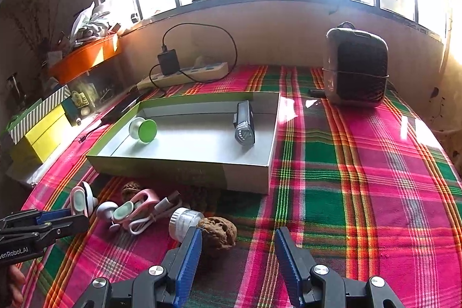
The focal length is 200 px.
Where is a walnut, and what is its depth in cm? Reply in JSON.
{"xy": [218, 231], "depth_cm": 13.2}
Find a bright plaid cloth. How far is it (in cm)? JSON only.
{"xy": [374, 200], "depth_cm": 15.5}
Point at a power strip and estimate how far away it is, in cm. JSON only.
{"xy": [213, 71], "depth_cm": 41.2}
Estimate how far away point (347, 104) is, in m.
0.271
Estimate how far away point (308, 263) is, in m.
0.081
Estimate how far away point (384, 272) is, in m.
0.110
